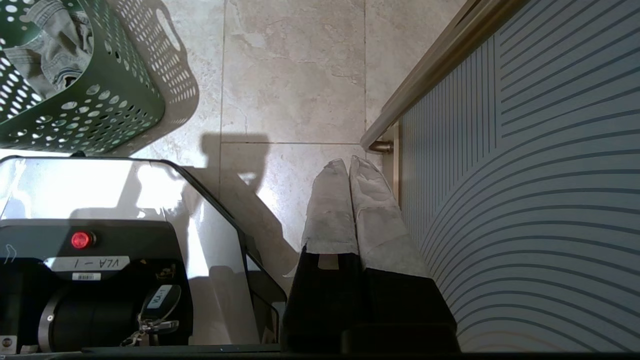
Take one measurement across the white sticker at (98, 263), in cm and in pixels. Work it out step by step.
Physical size: about 12.2 cm
Opposite edges: (45, 264), (129, 263)
Apparent size = sqrt((129 - 45)^2 + (264 - 263)^2) = 84 px
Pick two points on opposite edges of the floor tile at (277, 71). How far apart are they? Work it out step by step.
Physical size: about 32.0 cm
Opposite edges: (224, 71), (363, 71)
Apparent size = 363 - 224 = 139 px
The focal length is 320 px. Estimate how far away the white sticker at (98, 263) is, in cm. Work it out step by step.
Distance from the camera = focal length * physical size / apparent size = 320 * 12.2 / 84 = 46.5 cm
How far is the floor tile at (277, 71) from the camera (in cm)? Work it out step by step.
Distance from the camera = focal length * physical size / apparent size = 320 * 32.0 / 139 = 73.7 cm
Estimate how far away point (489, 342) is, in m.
0.312
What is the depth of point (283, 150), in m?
0.728
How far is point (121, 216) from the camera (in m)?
0.465
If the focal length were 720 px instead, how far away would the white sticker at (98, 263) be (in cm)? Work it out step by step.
Distance from the camera = focal length * physical size / apparent size = 720 * 12.2 / 84 = 104.6 cm
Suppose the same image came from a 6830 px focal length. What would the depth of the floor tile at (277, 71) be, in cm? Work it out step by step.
Distance from the camera = focal length * physical size / apparent size = 6830 * 32.0 / 139 = 1572.4 cm
